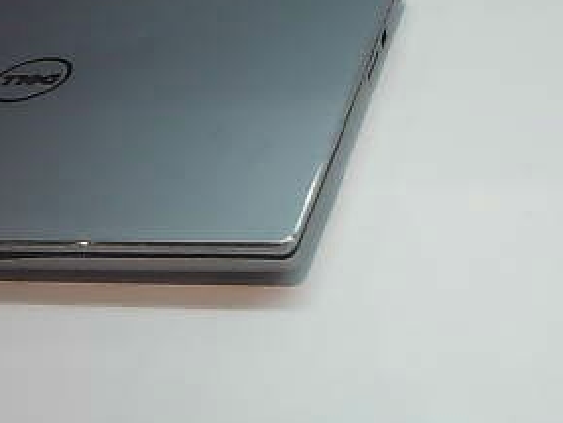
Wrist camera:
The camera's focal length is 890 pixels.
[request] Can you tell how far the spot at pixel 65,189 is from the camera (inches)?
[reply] It's roughly 14.1 in from the lens.
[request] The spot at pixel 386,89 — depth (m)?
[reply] 0.406 m or so.
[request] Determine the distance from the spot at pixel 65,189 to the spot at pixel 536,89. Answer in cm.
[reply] Best guess: 20.0 cm.
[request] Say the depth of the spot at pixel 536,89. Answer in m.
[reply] Roughly 0.380 m from the viewpoint.
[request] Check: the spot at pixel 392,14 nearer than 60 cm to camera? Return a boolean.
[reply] true
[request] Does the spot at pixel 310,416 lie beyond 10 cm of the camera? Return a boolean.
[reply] true
